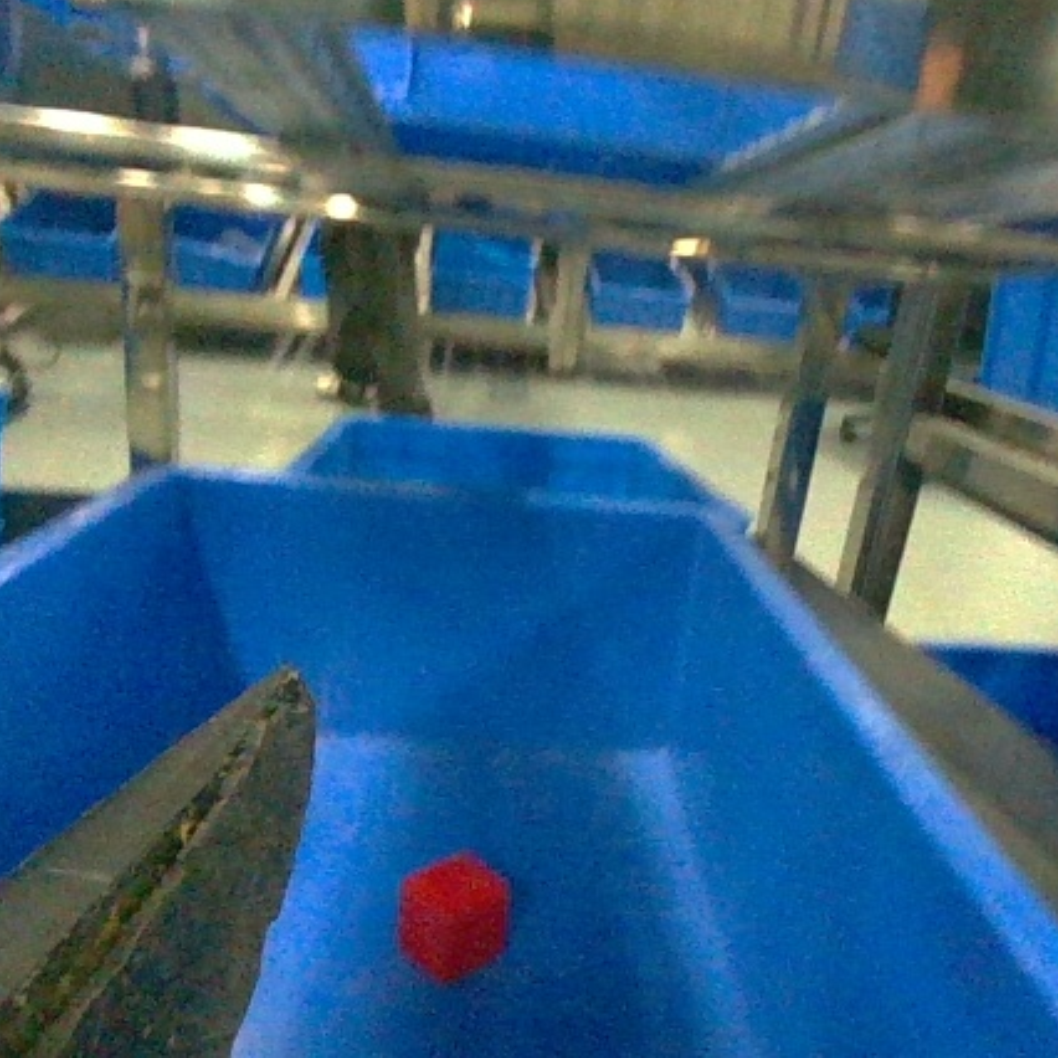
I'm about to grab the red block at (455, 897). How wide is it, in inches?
2.0

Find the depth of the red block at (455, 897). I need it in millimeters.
438

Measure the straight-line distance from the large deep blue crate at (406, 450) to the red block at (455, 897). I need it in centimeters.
62.4

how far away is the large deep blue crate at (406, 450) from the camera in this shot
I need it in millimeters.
1003

